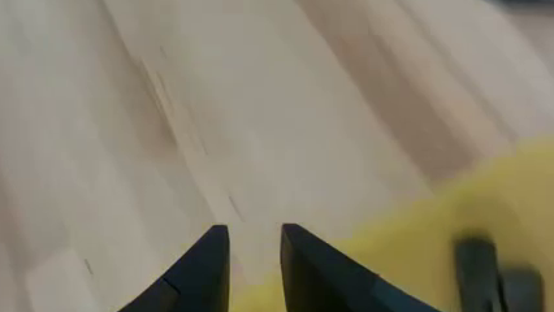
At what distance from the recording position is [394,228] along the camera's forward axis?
234 mm

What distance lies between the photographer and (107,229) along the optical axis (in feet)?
0.836

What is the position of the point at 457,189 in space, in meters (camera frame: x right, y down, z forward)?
(0.093, 0.018, 0.235)

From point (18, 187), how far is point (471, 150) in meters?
0.284

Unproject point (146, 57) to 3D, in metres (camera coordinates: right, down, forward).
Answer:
(-0.090, -0.067, 0.281)

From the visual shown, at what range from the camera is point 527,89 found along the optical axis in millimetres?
244

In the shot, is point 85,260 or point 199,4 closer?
point 85,260

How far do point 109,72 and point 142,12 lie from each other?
49 millimetres

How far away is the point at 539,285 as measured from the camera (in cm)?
21.6

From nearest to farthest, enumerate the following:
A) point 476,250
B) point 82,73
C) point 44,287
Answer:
point 476,250 < point 44,287 < point 82,73

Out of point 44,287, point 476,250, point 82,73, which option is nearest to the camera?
point 476,250

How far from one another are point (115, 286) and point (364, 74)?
197 mm

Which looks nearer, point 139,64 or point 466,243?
point 466,243

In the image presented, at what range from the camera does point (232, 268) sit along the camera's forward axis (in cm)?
23.9

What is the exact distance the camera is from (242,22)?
0.909 ft

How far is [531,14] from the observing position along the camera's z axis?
0.830ft

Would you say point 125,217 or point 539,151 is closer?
point 539,151

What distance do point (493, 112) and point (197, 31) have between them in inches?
7.20

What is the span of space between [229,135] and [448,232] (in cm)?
13.1

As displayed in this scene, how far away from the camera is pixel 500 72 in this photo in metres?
0.248

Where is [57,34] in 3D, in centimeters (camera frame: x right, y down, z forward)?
(-16.4, -9.1, 29.7)

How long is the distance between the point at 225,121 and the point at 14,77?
171mm

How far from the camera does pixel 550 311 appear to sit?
0.216 metres
